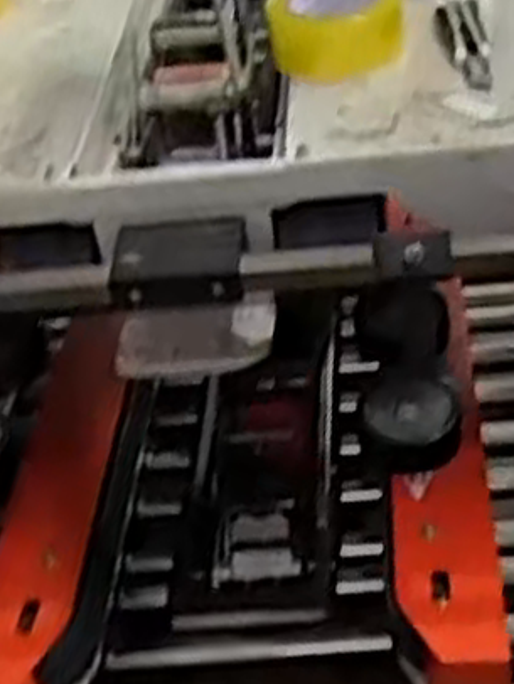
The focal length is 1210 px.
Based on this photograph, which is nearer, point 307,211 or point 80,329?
point 307,211

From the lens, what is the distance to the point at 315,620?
1.132 metres

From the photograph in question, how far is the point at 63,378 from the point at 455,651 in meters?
0.404

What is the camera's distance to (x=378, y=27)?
3.117 ft

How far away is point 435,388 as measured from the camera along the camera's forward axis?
861 mm

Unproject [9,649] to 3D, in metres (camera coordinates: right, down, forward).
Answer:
(-0.203, 0.253, 1.045)

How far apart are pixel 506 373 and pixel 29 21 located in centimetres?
65.1

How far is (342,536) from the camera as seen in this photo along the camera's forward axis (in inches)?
46.64

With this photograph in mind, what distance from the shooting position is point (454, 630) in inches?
38.94

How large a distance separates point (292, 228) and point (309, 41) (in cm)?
16.6

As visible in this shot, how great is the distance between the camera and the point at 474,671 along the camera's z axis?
3.189ft

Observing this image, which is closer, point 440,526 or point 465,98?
point 465,98

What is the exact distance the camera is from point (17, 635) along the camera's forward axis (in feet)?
3.456

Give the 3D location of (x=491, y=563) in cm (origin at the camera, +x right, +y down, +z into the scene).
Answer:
(20.7, 19.5, 106.4)

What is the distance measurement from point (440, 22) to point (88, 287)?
369 mm

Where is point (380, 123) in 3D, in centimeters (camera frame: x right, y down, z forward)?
(9.2, -16.3, 88.8)

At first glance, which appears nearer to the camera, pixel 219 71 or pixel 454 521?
pixel 219 71

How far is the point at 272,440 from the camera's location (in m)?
1.316

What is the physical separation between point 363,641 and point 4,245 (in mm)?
480

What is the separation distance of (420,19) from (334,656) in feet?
1.868

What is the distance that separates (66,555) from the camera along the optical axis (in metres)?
1.090
